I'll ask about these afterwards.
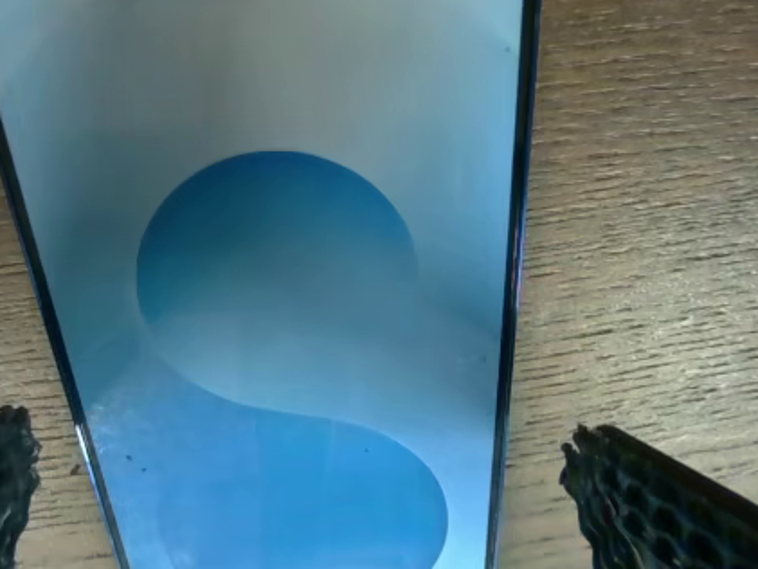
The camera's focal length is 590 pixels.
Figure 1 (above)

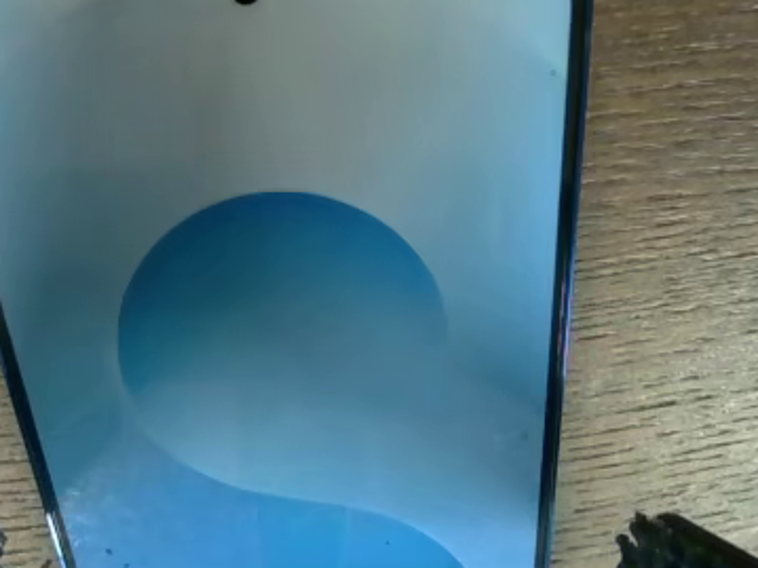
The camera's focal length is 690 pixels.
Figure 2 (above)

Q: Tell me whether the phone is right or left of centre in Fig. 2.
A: Left.
